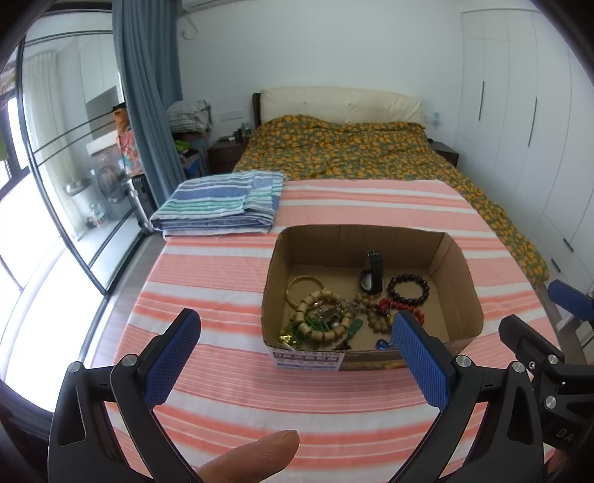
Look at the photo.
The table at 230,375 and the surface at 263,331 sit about 10.3 cm from each other.
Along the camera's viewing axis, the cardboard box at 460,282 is 29.0 cm out.
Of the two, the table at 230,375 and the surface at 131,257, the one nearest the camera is the table at 230,375.
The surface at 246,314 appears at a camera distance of 35.1 cm.
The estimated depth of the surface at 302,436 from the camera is 20.8 cm.
